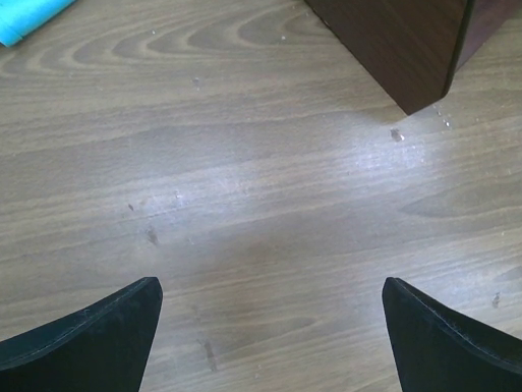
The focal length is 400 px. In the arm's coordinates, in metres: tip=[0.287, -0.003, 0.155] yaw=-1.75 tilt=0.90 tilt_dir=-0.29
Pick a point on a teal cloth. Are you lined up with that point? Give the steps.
Teal cloth: pixel (1, 13)
Spot straight below the gripper: (252, 267)
Gap right in the image ≈ -0.157 m
Gap up in the image ≈ 0.159 m
Image right, in the arm's axes = (cos(yaw), sin(yaw)) = (cos(-1.75), sin(-1.75)) = (-0.178, -0.984)
Image up, in the arm's axes = (-sin(yaw), cos(yaw)) = (0.984, -0.178)
Move = gap right × image right + gap up × image up = -0.157 × (-0.178, -0.984) + 0.159 × (0.984, -0.178) = (0.184, 0.126) m
Target = tip + move = (0.287, -0.003) + (0.184, 0.126) = (0.471, 0.123) m
Length of the move = √(0.184² + 0.126²) = 0.223 m
Lined up (within 0.02 m)? 0.223 ≥ 0.02, so no
